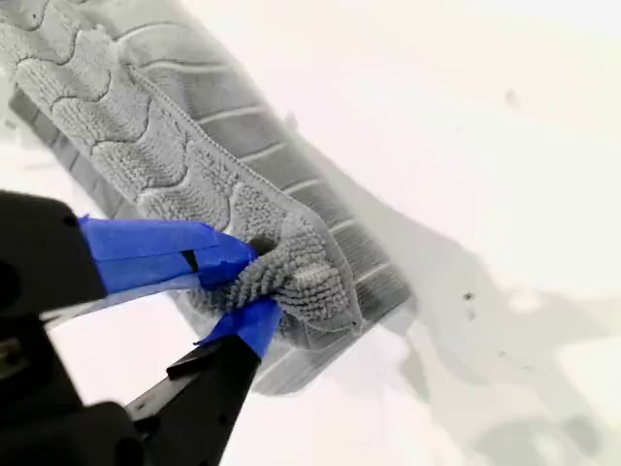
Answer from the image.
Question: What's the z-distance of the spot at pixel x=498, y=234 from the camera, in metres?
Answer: 0.180 metres.

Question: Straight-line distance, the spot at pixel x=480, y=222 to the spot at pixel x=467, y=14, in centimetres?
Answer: 8.0 centimetres.

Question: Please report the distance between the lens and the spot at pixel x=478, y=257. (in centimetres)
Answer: 18.6 centimetres.

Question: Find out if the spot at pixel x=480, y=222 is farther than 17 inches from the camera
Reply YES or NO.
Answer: NO.

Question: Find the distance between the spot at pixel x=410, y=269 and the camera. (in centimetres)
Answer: 20.0 centimetres.

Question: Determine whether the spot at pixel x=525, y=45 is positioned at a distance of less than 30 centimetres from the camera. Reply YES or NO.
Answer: YES.

